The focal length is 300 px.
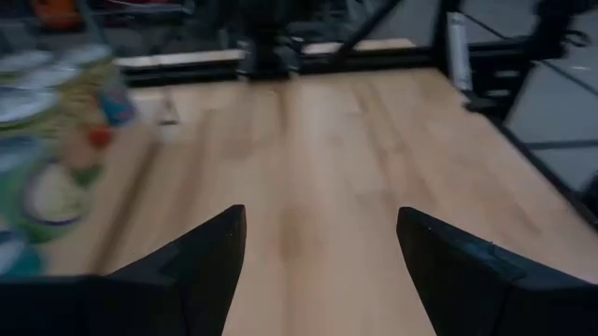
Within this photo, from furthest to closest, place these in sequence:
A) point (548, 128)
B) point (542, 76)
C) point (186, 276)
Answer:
point (542, 76)
point (548, 128)
point (186, 276)

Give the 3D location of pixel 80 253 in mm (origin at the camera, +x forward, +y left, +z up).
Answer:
(283, 208, -78)

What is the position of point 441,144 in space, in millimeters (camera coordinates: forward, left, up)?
(461, -215, 41)

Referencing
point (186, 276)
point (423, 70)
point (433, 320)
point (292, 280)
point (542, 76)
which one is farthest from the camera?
point (542, 76)

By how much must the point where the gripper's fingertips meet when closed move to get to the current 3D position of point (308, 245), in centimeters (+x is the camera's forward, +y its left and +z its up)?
(22.4, 0.2, -6.4)

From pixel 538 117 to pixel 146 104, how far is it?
2.418 meters

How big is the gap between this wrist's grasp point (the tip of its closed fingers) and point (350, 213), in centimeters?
26.4

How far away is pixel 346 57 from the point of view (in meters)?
0.662

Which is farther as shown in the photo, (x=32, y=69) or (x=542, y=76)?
(x=542, y=76)

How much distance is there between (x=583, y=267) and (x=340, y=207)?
0.823ft

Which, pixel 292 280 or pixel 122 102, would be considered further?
pixel 122 102

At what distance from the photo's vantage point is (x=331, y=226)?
0.353m

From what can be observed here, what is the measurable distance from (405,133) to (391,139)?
0.107 feet

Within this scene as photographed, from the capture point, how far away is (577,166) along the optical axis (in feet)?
5.637

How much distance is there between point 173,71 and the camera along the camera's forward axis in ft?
2.261

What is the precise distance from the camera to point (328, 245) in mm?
333

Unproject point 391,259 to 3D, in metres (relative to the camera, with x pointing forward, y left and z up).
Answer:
(0.317, -0.096, -0.093)

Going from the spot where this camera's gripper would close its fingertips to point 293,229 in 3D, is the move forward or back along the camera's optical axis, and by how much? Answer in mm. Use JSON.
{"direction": "forward", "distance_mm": 243}

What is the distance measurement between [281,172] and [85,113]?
0.840 feet

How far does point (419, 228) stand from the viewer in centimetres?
9.1

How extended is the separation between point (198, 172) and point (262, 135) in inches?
4.77

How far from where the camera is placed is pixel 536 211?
355 mm

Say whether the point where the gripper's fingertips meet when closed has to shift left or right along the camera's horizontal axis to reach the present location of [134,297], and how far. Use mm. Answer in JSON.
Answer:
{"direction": "left", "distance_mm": 35}

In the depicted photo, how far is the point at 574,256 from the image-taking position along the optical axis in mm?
309

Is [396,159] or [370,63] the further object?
[370,63]

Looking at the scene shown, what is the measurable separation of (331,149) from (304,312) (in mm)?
249

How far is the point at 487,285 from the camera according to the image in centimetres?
6.4
